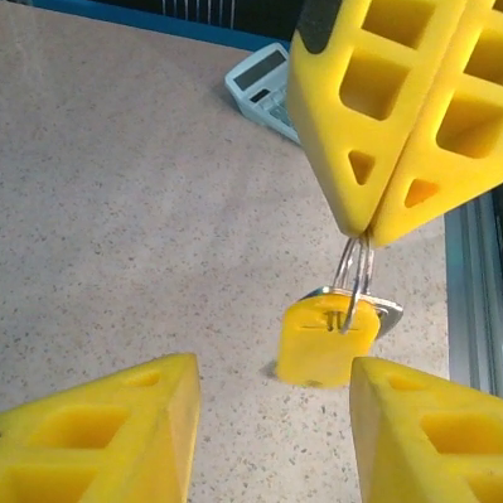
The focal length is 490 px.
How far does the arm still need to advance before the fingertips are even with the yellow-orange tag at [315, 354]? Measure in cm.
1.7 cm

